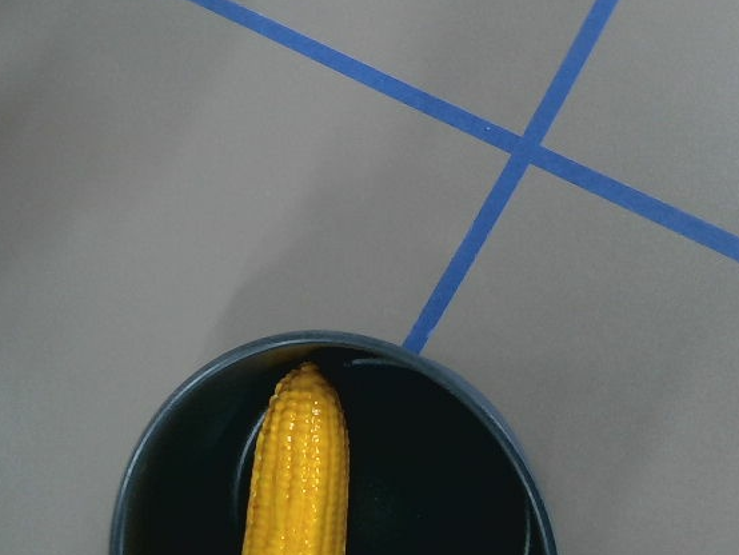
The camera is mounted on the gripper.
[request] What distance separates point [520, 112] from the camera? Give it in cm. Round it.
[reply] 31 cm
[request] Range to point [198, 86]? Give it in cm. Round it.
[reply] 36 cm
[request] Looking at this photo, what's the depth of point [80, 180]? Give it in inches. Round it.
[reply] 15 in
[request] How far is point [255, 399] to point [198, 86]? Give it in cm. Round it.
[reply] 19 cm
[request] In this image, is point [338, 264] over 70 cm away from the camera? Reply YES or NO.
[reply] NO
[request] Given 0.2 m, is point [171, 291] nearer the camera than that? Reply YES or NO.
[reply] NO
